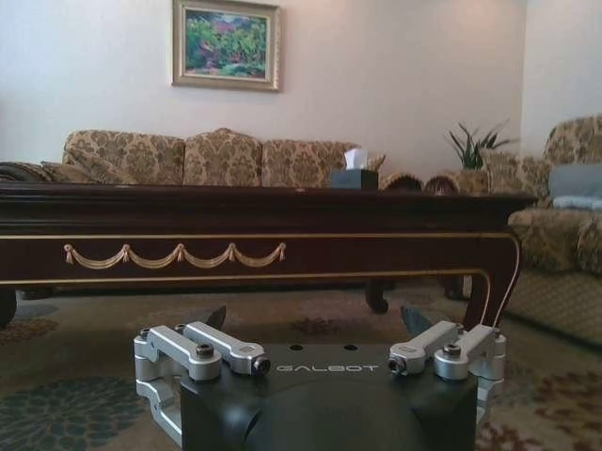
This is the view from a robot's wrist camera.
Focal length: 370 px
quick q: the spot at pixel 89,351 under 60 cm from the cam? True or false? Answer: false
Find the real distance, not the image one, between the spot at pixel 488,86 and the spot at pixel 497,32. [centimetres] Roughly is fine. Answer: 46
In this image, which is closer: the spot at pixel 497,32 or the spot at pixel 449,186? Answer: spot at pixel 449,186
